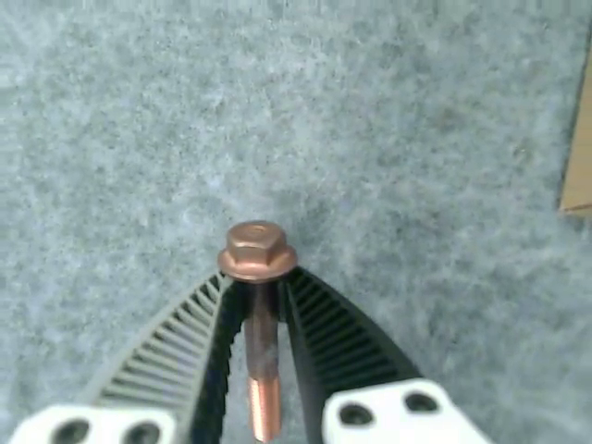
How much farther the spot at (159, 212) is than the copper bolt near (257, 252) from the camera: 4.2 cm.
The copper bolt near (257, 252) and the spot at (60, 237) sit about 8.3 cm from each other.
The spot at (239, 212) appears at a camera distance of 14.9 cm.
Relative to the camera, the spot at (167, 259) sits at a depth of 14.9 cm.
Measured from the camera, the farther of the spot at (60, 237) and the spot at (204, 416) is the spot at (60, 237).
